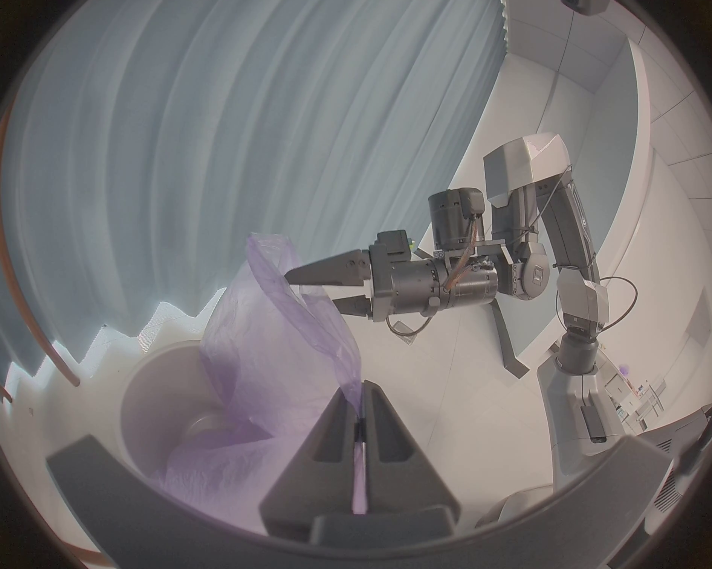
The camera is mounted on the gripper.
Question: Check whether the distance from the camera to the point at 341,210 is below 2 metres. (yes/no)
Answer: Yes.

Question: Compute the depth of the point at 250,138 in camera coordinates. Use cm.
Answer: 39.1 centimetres.

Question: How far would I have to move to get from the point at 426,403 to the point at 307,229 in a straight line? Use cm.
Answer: 75.4 centimetres.

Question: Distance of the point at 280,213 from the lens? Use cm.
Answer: 60.4 centimetres.

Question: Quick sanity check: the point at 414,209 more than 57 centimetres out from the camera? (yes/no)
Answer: Yes.

